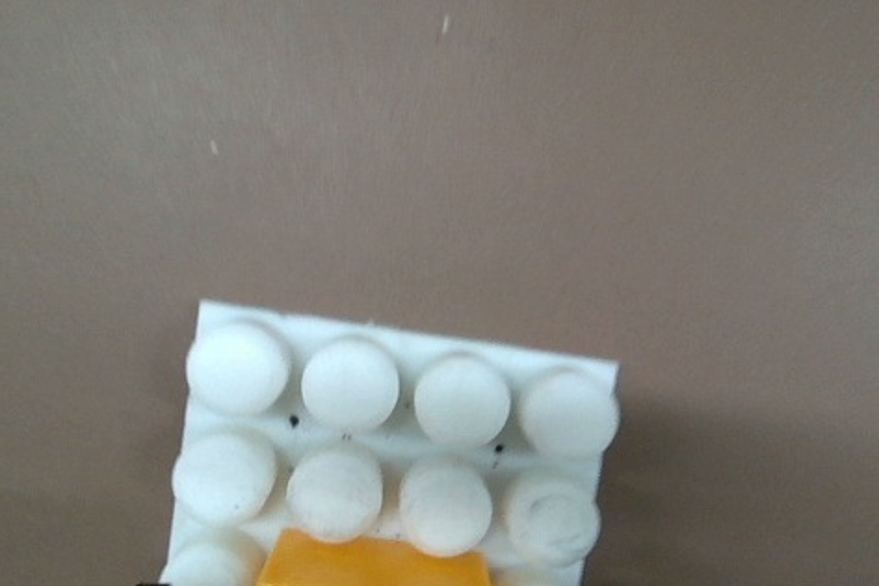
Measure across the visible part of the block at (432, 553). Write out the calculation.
Physical span ≈ 12.7 cm
Opposite edges: (173, 517), (580, 574)
Apparent span = √((580 − 173)² + (574 − 517)²) = 411 px
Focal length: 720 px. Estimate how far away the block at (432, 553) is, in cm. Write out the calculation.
Distance from the camera = focal length × physical span ÷ apparent span = 720 × 12.7 ÷ 411 = 22.2 cm
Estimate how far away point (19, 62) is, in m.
0.208
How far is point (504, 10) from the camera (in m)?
0.216
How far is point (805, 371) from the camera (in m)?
0.232
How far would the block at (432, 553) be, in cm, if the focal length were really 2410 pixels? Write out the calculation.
Distance from the camera = focal length × physical span ÷ apparent span = 2410 × 12.7 ÷ 411 = 74.5 cm
